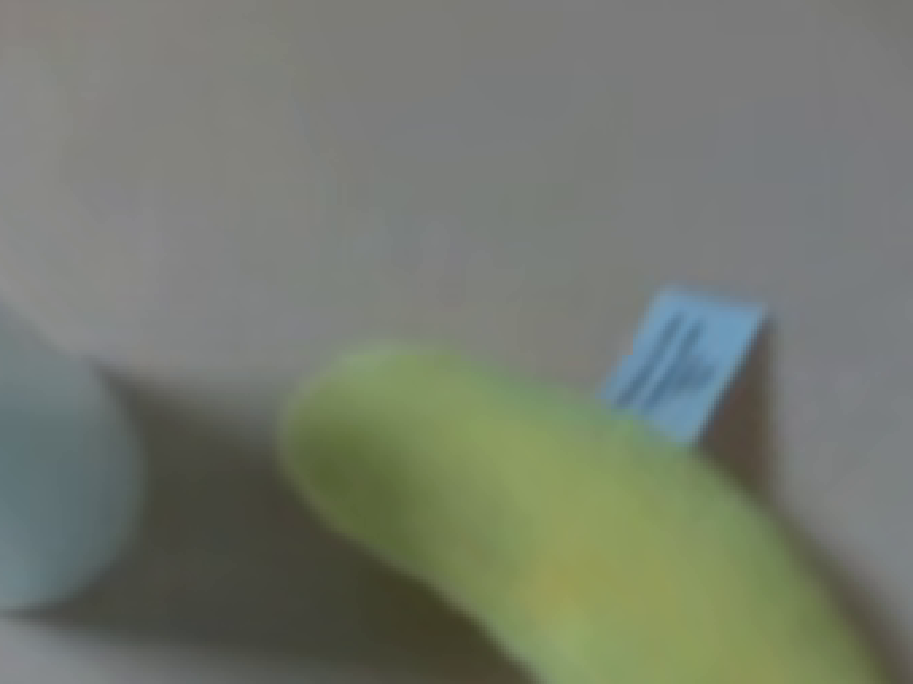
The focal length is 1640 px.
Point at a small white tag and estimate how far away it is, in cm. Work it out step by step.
Pixel: (696, 337)
Opposite edges: (640, 329), (731, 382)
Apparent span = sqrt((731 - 640)^2 + (382 - 329)^2) = 105 px
True span: about 2.0 cm
Depth = focal length * true span / apparent span = 1640 * 2.0 / 105 = 31.2 cm
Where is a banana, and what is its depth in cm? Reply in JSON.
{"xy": [612, 564], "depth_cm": 25.5}
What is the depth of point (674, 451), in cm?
28.6
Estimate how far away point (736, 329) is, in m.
0.30
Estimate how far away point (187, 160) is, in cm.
32.7
